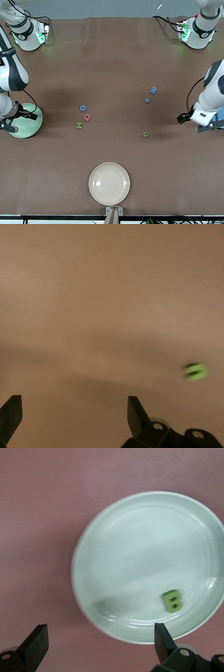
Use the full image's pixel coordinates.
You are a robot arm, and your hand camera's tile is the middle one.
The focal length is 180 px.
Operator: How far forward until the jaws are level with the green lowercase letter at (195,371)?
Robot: Close to 12.1cm.
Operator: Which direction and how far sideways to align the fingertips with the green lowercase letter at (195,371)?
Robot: 18.3cm right, roughly.
